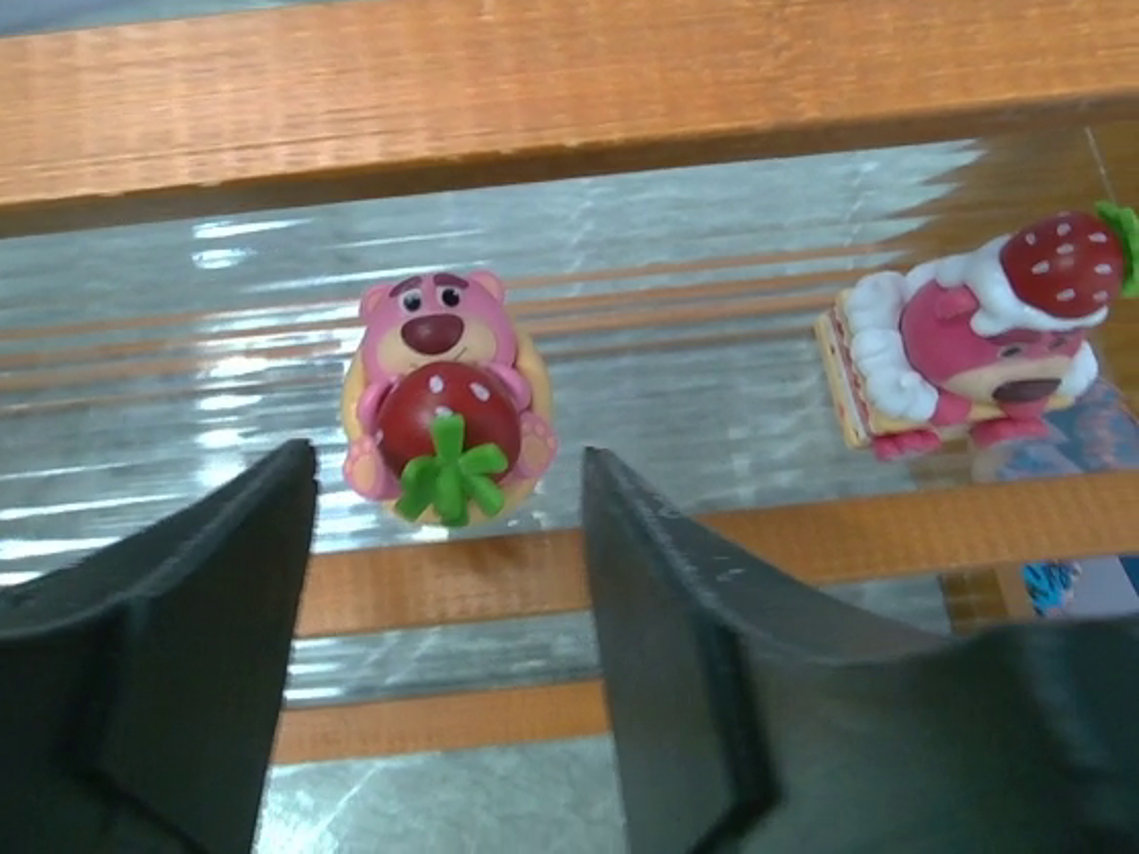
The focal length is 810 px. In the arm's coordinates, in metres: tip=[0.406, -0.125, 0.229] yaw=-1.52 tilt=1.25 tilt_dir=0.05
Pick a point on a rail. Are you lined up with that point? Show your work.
Rail: pixel (648, 66)
Spot straight below the gripper: (450, 473)
Error right in the picture ≈ 0.023 m
Error up in the picture ≈ 0.023 m
Picture right, in the arm's axes = (cos(yaw), sin(yaw)) = (cos(-1.52), sin(-1.52)) = (0.051, -0.999)
Picture up, in the arm's axes = (-sin(yaw), cos(yaw)) = (0.999, 0.051)
Move = error right × picture right + error up × picture up = 0.023 × (0.051, -0.999) + 0.023 × (0.999, 0.051) = (0.024, -0.022) m
Goal = tip + move = (0.406, -0.125) + (0.024, -0.022) = (0.430, -0.147) m
Length of the move = √(0.024² + (-0.022)²) = 0.033 m
Lined up (within 0.02 m)? 0.033 ≥ 0.02, so no
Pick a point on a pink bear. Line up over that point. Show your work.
Pink bear: pixel (445, 394)
Spot straight below the gripper: (450, 473)
Error right in the picture ≈ -0.001 m
Error up in the picture ≈ 0.017 m
Picture right, in the arm's axes = (cos(yaw), sin(yaw)) = (cos(-1.52), sin(-1.52)) = (0.051, -0.999)
Picture up, in the arm's axes = (-sin(yaw), cos(yaw)) = (0.999, 0.051)
Move = error right × picture right + error up × picture up = -0.001 × (0.051, -0.999) + 0.017 × (0.999, 0.051) = (0.017, 0.002) m
Goal = tip + move = (0.406, -0.125) + (0.017, 0.002) = (0.423, -0.123) m
Length of the move = √(0.017² + 0.002²) = 0.017 m
Already lined up (within 0.02 m)? 0.017 < 0.02, so yes
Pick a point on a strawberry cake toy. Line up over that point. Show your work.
Strawberry cake toy: pixel (976, 332)
Spot straight below the gripper: (450, 473)
Error right in the picture ≈ 0.109 m
Error up in the picture ≈ 0.031 m
Picture right, in the arm's axes = (cos(yaw), sin(yaw)) = (cos(-1.52), sin(-1.52)) = (0.051, -0.999)
Picture up, in the arm's axes = (-sin(yaw), cos(yaw)) = (0.999, 0.051)
Move = error right × picture right + error up × picture up = 0.109 × (0.051, -0.999) + 0.031 × (0.999, 0.051) = (0.037, -0.107) m
Goal = tip + move = (0.406, -0.125) + (0.037, -0.107) = (0.443, -0.232) m
Length of the move = √(0.037² + (-0.107)²) = 0.113 m
Already lined up (within 0.02 m)? 0.113 ≥ 0.02, so no
